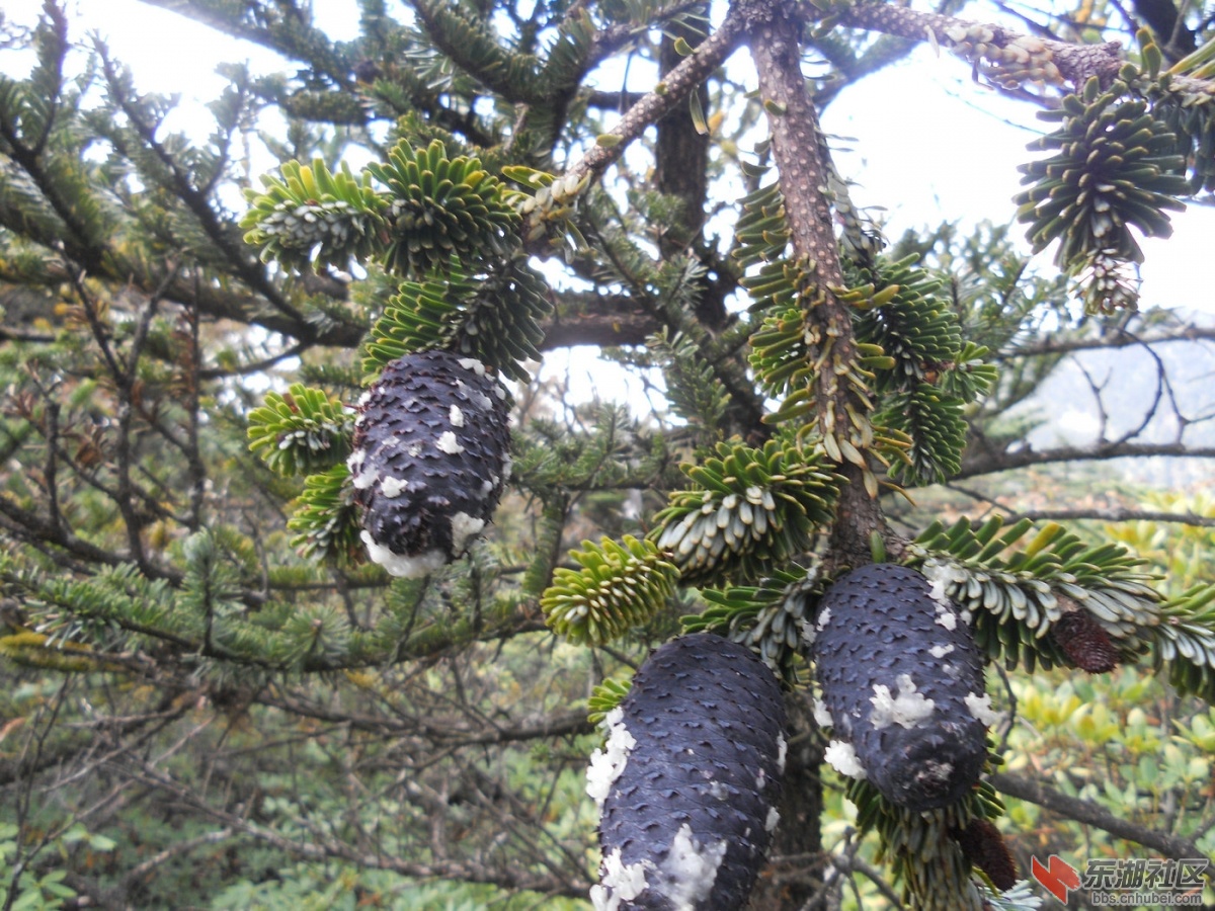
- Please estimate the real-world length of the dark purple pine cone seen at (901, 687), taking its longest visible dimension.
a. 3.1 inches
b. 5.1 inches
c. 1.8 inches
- a. 3.1 inches
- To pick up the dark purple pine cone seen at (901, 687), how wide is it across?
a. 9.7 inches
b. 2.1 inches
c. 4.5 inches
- b. 2.1 inches
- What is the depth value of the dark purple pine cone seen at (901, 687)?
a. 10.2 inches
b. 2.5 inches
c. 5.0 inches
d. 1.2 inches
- a. 10.2 inches
